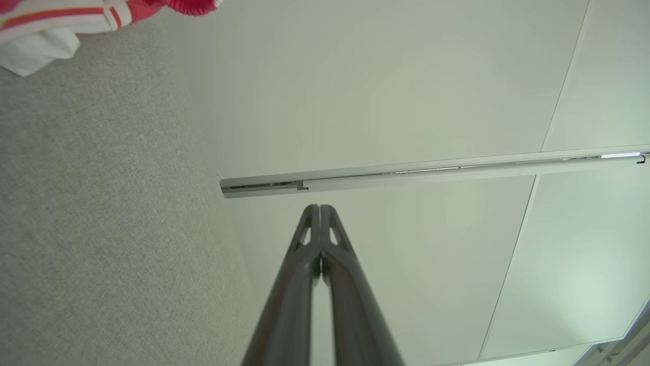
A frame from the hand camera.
Prompt: Determine whether the point at (78, 291) or the point at (491, 129) is closer to the camera. Use a full sentence.
Response: Of the point at (491, 129) and the point at (78, 291), the one nearer the lens is the point at (78, 291).

Prompt: Find the depth of the point at (563, 138). Use a full sentence.
Response: The point at (563, 138) has a depth from the camera of 76.5 centimeters.

Prompt: Now find how far the point at (78, 291) is from the point at (569, 89). Use a full sentence.
Response: From the point at (569, 89) to the point at (78, 291) it is 108.9 centimeters.

Prompt: I need to know which of the point at (123, 328) and the point at (271, 210) is farther from the camera. Use a full sentence.
Response: In this photo, of the point at (123, 328) and the point at (271, 210), the more distant one is the point at (271, 210).

Prompt: Determine the distance from the point at (491, 129) to the point at (563, 138). Use a full sentence.
Response: The straight-line distance between the point at (491, 129) and the point at (563, 138) is 26.3 centimeters.

